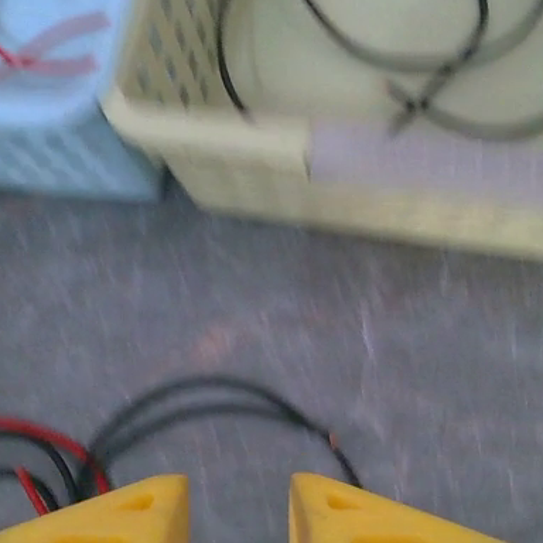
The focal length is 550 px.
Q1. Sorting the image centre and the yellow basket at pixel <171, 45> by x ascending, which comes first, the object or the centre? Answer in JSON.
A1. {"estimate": "the object"}

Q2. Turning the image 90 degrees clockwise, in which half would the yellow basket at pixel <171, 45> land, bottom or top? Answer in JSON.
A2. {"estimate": "top"}

